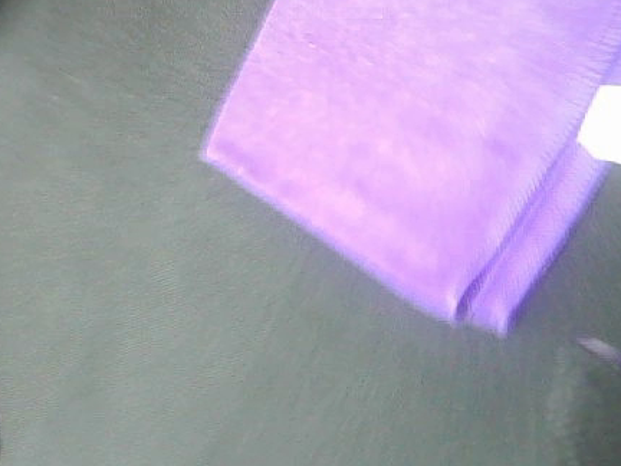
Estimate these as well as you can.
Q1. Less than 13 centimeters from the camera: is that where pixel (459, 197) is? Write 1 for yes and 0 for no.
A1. 0

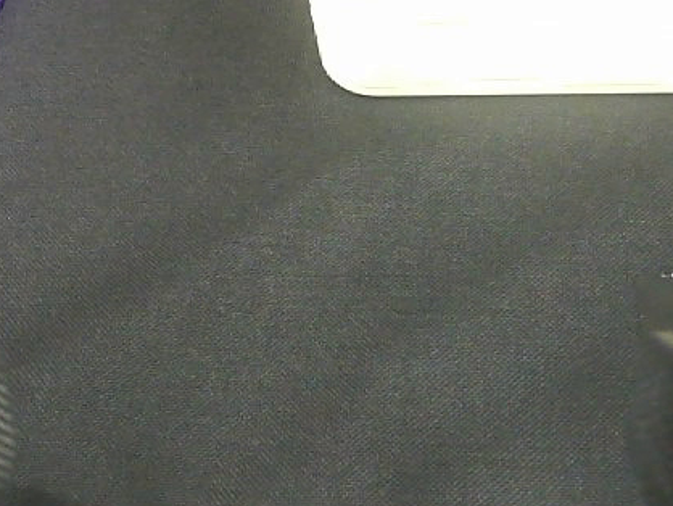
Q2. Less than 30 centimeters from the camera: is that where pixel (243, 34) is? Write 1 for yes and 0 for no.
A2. 0

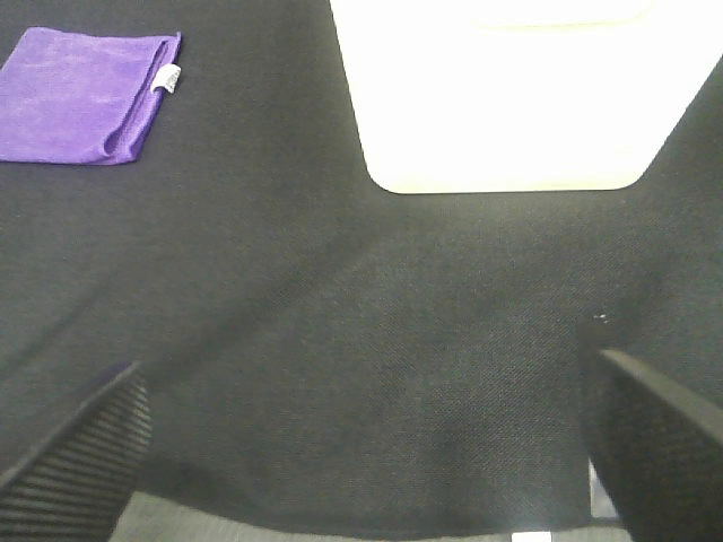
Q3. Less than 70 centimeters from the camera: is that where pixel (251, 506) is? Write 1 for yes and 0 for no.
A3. 1

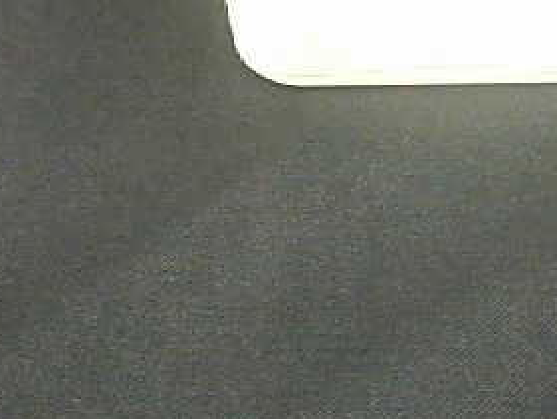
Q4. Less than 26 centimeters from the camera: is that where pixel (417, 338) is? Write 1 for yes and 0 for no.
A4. 0

